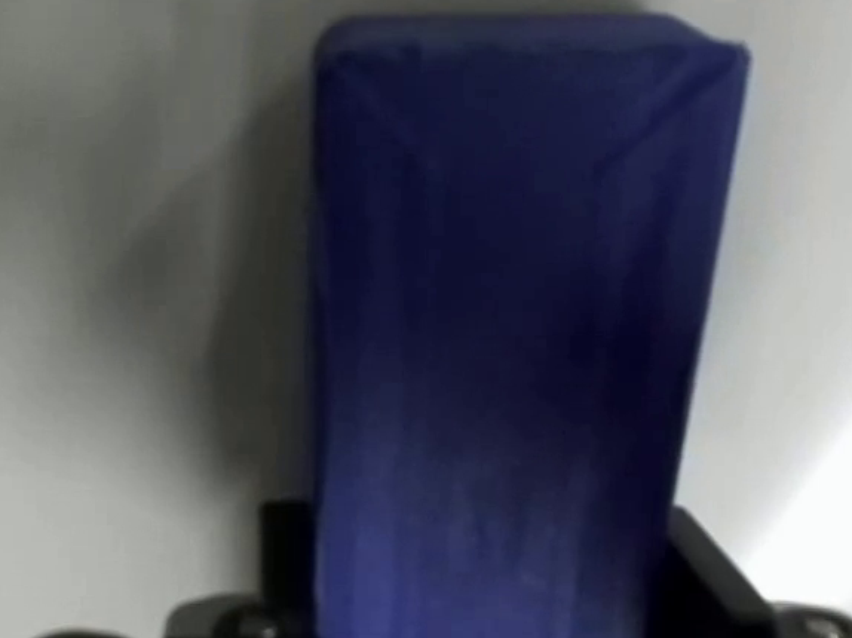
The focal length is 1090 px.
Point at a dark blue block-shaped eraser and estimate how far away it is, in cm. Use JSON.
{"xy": [521, 135], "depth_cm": 12.8}
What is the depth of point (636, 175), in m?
0.129
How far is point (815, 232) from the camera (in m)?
0.169
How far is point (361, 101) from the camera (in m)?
0.126
